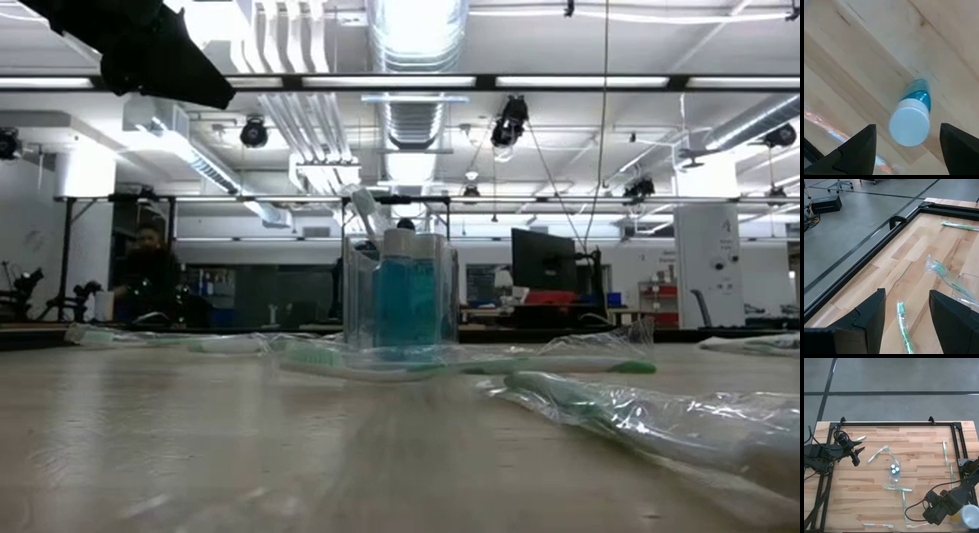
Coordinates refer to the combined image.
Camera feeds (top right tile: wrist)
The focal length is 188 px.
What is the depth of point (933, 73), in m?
0.177
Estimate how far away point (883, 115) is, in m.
0.195
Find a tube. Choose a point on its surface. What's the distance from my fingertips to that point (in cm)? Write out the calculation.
Where the fingertips would meet: pixel (912, 133), depth ≈ 10.9 cm
Tube: pixel (912, 117), depth ≈ 9.8 cm
Ahead = object depth − fingertip depth = 9.8 − 10.9 = -1.1 cm
Right of the fingertips ≈ -0.1 cm
Down from the fingertips ≈ -1.0 cm
Distance = √(ahead² + right² + down²) = √((-1.1)² + (-0.1)² + (-1.0)²) = 1.5 cm
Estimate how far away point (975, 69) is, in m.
0.170
